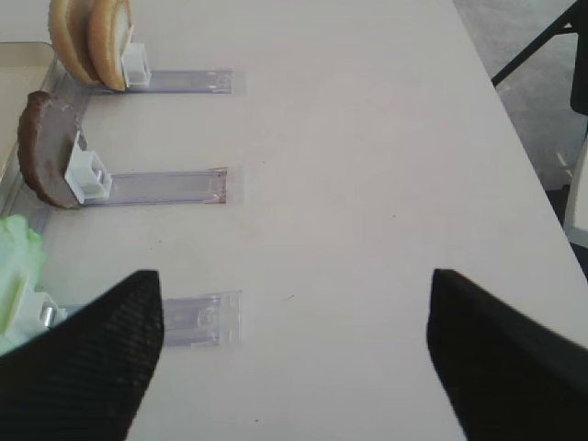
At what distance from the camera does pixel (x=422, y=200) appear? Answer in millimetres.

~357 mm

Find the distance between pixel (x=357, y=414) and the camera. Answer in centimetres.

~26.4 cm

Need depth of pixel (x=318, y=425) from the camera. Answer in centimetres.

~25.9 cm

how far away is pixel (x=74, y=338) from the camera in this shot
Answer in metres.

~0.082 m

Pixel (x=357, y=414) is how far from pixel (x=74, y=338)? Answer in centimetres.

~22.0 cm

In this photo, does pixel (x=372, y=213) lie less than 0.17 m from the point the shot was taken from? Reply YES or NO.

NO

